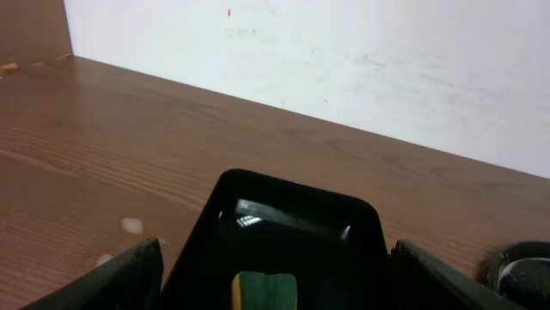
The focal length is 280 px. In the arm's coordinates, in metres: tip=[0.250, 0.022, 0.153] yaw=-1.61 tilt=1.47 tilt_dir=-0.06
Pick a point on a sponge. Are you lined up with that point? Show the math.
Sponge: at (265, 291)
Going straight down, the gripper lands: below the image
Offset right in the image: about 0.023 m
Offset up in the image: about 0.073 m
Image right, in the arm's axes = (cos(yaw), sin(yaw)) = (cos(-1.61), sin(-1.61)) = (-0.039, -0.999)
Image up, in the arm's axes = (-sin(yaw), cos(yaw)) = (0.999, -0.039)
Move = offset right * image right + offset up * image up = 0.023 * (-0.039, -0.999) + 0.073 * (0.999, -0.039) = (0.072, -0.026) m
New position = tip + move = (0.250, 0.022) + (0.072, -0.026) = (0.322, -0.004) m
Distance to move = sqrt(0.072^2 + (-0.026)^2) = 0.077 m
Lined up (within 0.02 m)? 0.077 >= 0.02, so no
